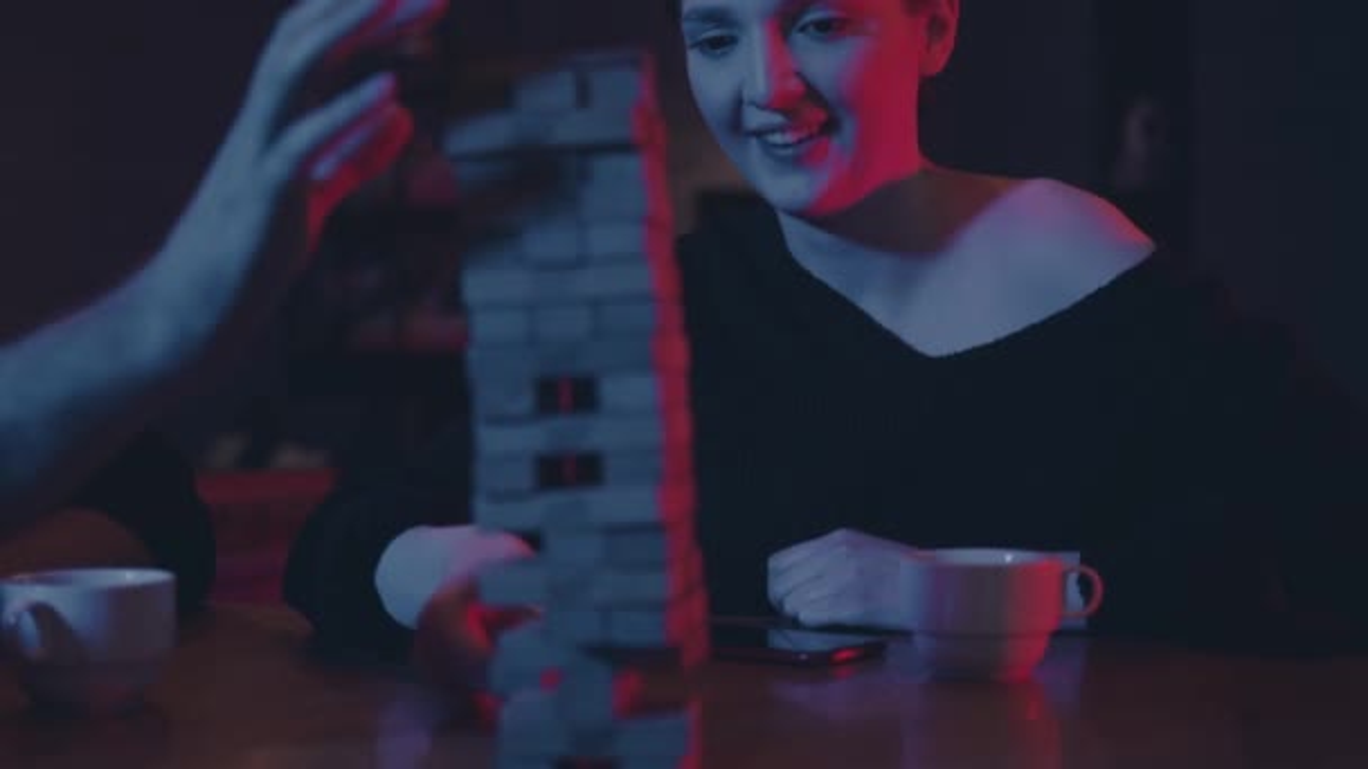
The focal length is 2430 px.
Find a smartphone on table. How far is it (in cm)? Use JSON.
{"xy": [793, 644], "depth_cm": 151.6}
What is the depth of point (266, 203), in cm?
105.8
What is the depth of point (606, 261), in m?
1.063
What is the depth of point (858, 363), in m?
1.943
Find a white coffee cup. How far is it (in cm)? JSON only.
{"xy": [988, 610], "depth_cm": 144.1}
